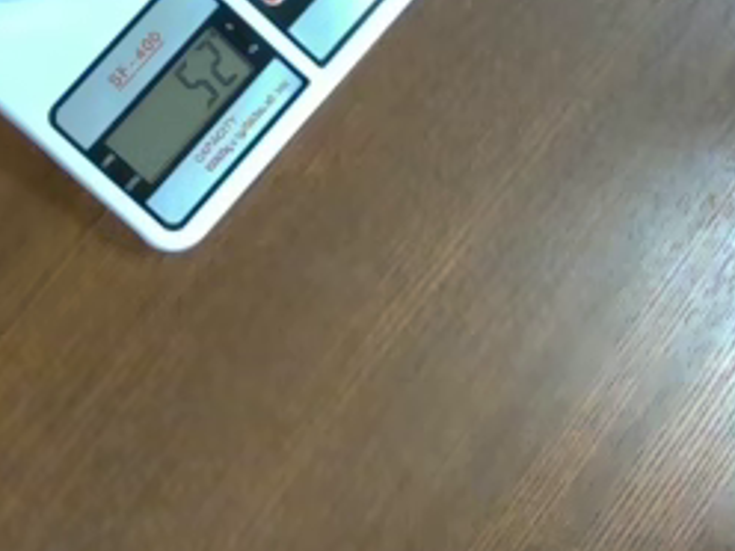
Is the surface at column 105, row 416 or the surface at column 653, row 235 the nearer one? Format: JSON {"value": "surface at column 105, row 416"}
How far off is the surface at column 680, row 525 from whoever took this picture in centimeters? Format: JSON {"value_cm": 34.8}
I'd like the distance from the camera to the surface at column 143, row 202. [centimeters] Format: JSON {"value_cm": 29.9}
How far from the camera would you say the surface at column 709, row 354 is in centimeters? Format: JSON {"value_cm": 35.7}
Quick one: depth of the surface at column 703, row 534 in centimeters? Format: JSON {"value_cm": 34.9}
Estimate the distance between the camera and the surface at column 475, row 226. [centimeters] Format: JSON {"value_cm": 34.2}
